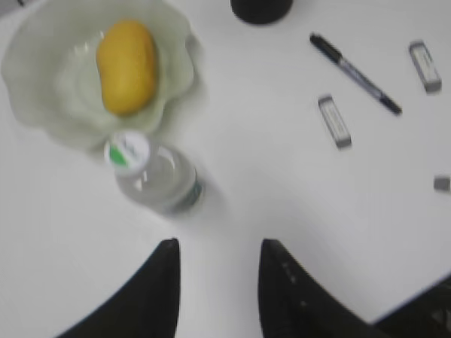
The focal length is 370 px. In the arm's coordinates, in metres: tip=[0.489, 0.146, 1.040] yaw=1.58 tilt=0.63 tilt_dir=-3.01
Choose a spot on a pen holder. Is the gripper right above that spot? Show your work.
Pen holder: pixel (254, 11)
Going straight down, the gripper lands at: (236, 269)
Gap right in the image ~ 0.023 m
Gap up in the image ~ 0.293 m
Image right, in the arm's axes = (cos(yaw), sin(yaw)) = (cos(1.58), sin(1.58)) = (-0.009, 1.000)
Image up, in the arm's axes = (-sin(yaw), cos(yaw)) = (-1.000, -0.009)
Move = gap right * image right + gap up * image up = 0.023 * (-0.009, 1.000) + 0.293 * (-1.000, -0.009) = (-0.293, 0.020) m
Goal = tip + move = (0.489, 0.146) + (-0.293, 0.020) = (0.196, 0.166) m
Length of the move = sqrt((-0.293)**2 + 0.020**2) = 0.294 m
Lined up (within 0.02 m)? 0.294 >= 0.02, so no
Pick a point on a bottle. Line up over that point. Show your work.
Bottle: pixel (155, 176)
Going straight down, the gripper lands at: (236, 269)
Gap right in the image ~ -0.054 m
Gap up in the image ~ 0.065 m
Image right, in the arm's axes = (cos(yaw), sin(yaw)) = (cos(1.58), sin(1.58)) = (-0.009, 1.000)
Image up, in the arm's axes = (-sin(yaw), cos(yaw)) = (-1.000, -0.009)
Move = gap right * image right + gap up * image up = -0.054 * (-0.009, 1.000) + 0.065 * (-1.000, -0.009) = (-0.065, -0.055) m
Goal = tip + move = (0.489, 0.146) + (-0.065, -0.055) = (0.424, 0.091) m
Length of the move = sqrt((-0.065)**2 + (-0.055)**2) = 0.085 m
Lined up before moving (within 0.02 m)? 0.085 >= 0.02, so no
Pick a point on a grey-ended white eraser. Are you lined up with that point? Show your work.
Grey-ended white eraser: pixel (441, 181)
Going straight down, the gripper lands at: (236, 269)
Gap right in the image ~ 0.204 m
Gap up in the image ~ 0.087 m
Image right, in the arm's axes = (cos(yaw), sin(yaw)) = (cos(1.58), sin(1.58)) = (-0.009, 1.000)
Image up, in the arm's axes = (-sin(yaw), cos(yaw)) = (-1.000, -0.009)
Move = gap right * image right + gap up * image up = 0.204 * (-0.009, 1.000) + 0.087 * (-1.000, -0.009) = (-0.089, 0.203) m
Goal = tip + move = (0.489, 0.146) + (-0.089, 0.203) = (0.400, 0.349) m
Length of the move = sqrt((-0.089)**2 + 0.203**2) = 0.222 m
Lined up (within 0.02 m)? 0.222 >= 0.02, so no
